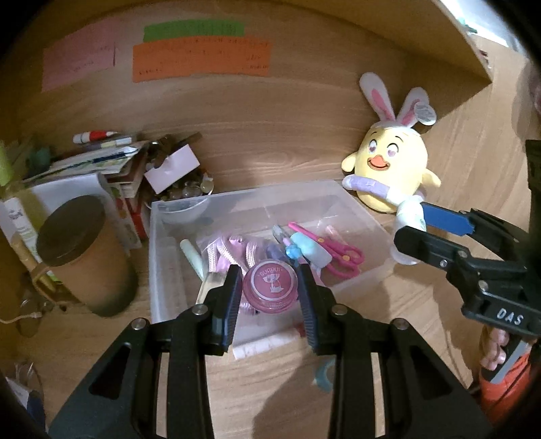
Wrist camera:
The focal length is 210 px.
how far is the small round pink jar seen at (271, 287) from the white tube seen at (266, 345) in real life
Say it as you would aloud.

one hundred millimetres

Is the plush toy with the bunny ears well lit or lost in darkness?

Well lit

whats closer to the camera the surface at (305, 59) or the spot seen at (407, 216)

the spot seen at (407, 216)

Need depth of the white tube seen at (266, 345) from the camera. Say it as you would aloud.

one hundred seventy-two millimetres

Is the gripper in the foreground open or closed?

The gripper is closed on a small round item.

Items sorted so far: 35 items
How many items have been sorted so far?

35 items

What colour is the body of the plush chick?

Yellow

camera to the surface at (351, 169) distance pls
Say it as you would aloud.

four hundred twelve millimetres

